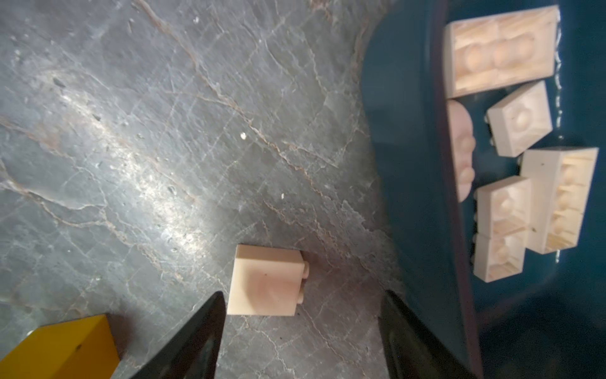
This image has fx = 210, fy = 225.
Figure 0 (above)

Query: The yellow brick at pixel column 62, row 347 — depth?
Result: 99 mm, roughly.
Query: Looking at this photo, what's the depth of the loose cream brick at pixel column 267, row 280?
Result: Estimated at 117 mm.
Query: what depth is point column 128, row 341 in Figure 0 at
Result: 123 mm or so.
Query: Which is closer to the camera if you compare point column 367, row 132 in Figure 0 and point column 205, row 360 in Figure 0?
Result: Should be point column 205, row 360 in Figure 0.
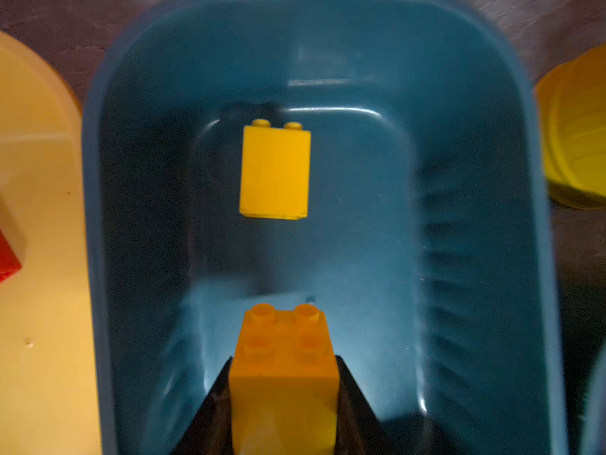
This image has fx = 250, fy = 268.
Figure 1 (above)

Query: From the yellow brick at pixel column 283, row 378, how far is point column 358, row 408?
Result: Just about 21 mm.
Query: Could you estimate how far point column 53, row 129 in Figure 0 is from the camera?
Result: 98 mm.
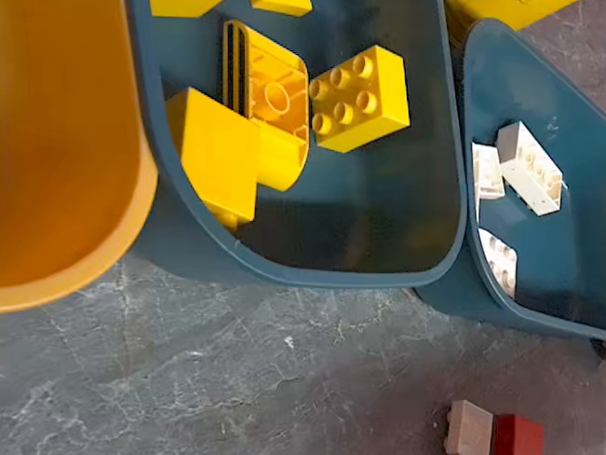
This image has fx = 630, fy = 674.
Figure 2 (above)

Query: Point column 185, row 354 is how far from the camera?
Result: Roughly 278 mm from the viewpoint.
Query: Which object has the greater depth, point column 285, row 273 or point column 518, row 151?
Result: Point column 518, row 151 sits farther back.
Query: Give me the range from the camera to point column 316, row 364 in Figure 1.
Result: Depth: 77 mm.
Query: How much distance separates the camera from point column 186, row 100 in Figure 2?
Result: 264 mm.
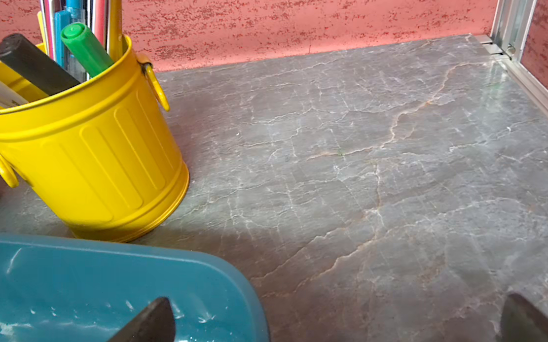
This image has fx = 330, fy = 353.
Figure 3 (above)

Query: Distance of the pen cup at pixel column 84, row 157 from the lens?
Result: Estimated at 223 mm.
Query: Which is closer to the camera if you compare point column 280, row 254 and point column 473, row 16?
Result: Looks like point column 280, row 254.
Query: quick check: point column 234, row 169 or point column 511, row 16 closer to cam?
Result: It's point column 234, row 169.
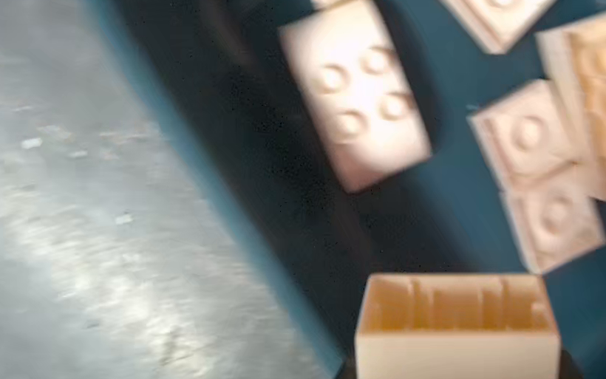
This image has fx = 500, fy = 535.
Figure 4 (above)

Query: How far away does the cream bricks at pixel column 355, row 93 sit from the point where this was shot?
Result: Maybe 173 mm.
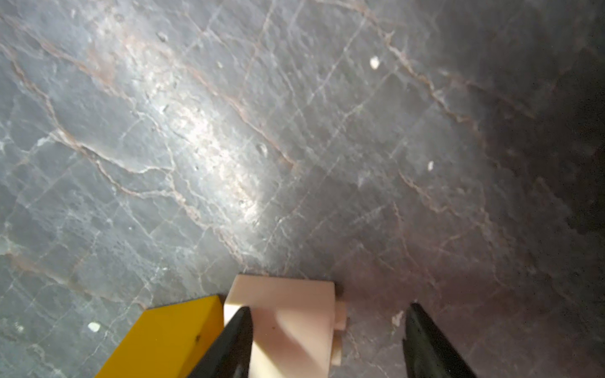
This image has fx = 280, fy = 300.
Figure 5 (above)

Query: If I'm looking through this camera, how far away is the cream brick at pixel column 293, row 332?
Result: I'd say 105 mm.
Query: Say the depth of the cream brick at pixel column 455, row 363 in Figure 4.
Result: Its depth is about 78 mm.
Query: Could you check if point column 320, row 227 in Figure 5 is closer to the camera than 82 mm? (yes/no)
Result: No.
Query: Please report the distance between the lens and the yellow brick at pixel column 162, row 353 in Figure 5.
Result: The yellow brick at pixel column 162, row 353 in Figure 5 sits about 101 mm away.
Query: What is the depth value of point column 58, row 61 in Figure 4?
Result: About 199 mm from the camera.
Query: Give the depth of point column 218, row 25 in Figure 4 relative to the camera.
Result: Its depth is about 188 mm.
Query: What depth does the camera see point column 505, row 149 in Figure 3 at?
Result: Maybe 253 mm.
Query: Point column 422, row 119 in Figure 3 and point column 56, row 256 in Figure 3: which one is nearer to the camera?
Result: Point column 56, row 256 in Figure 3.
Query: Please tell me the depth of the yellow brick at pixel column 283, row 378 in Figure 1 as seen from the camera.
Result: Its depth is about 73 mm.
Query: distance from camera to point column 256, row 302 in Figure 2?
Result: It's about 306 mm away.
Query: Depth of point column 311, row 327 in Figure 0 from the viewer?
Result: That's 148 mm.
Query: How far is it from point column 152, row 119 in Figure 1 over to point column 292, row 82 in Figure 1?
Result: 69 mm or so.
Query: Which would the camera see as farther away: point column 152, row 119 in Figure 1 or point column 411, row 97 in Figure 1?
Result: Farther: point column 411, row 97 in Figure 1
